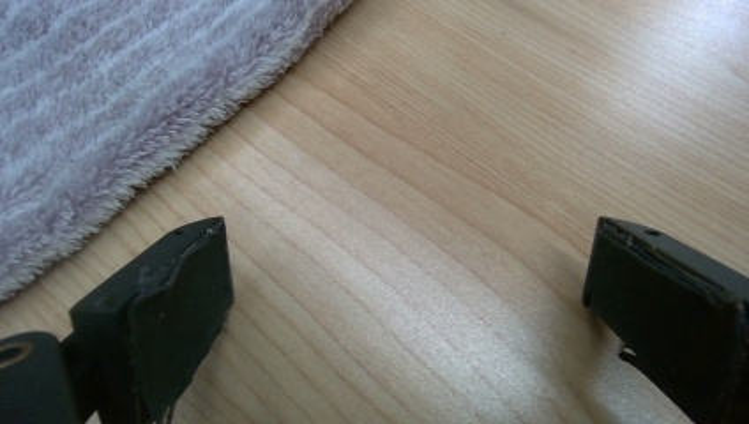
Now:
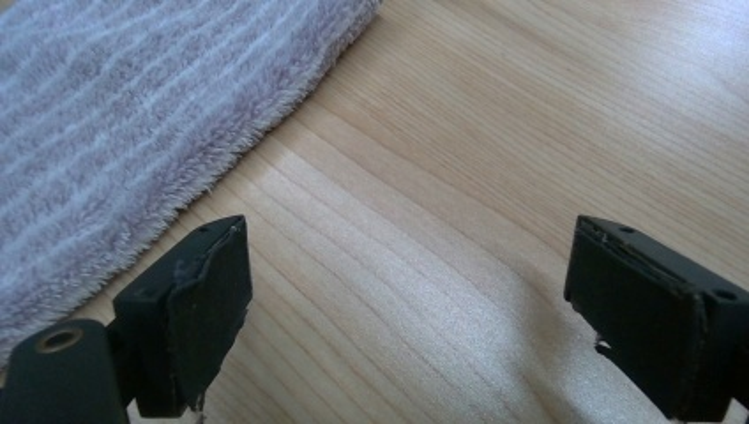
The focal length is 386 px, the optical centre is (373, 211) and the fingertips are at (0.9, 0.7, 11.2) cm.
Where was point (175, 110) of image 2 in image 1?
[136, 75]
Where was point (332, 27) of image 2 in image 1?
out of view
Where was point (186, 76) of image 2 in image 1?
[151, 40]
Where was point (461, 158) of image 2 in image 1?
[461, 138]
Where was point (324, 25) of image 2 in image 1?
out of view
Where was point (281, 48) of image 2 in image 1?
[262, 11]
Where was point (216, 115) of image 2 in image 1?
[184, 81]
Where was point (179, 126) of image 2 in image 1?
[139, 92]
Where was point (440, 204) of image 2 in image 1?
[438, 187]
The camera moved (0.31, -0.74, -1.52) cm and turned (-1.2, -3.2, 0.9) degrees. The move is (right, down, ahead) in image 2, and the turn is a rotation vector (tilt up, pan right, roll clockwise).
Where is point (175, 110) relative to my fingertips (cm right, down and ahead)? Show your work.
In image 1: (136, 75)
Lens distortion: small
Corrected for the turn = (136, 75) rotated by (1.2, 3.2, -0.9) degrees = (161, 74)
Shift in y = 74 - 110 = -36 px
Pixels from centre = 74 - 211 = -137 px
Depth = (focal length * move down - pixels from centre * move ahead) / shift = (386 * (-0.74) - (-137) * (-1.52)) / (-36) = (-285.64 - 208.24) / (-36) = -493.88 / (-36) = 13.7 cm
Right of the camera = (x - centre x) * depth / focal length = (175 - 373) * 13.7 / 386 = -7.0 cm
Down from the camera = (y - centre y) * depth / focal length = (110 - 211) * 13.7 / 386 = -3.6 cm
From the fingertips = (right, down, depth) - fingertips = (-7.0, -3.6, 13.7) - (0.9, 0.7, 11.2) = (-7.9, -4.3, 2.5) cm
Would the fingertips close on that exact spot? no
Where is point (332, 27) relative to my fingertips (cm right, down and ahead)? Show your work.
In image 1: out of view, so can't triangulate
Depth: about 14.1 cm
Right of the camera = (x - centre x) * depth / focal length = (332 - 373) * 14.1 / 386 = -1.5 cm
Down from the camera = (y - centre y) * depth / focal length = (27 - 211) * 14.1 / 386 = -6.7 cm
From the fingertips = (right, down, depth) - fingertips = (-1.5, -6.7, 14.1) - (0.9, 0.7, 11.2) = (-2.4, -7.4, 2.9) cm
Would the fingertips close on that exact spot? no
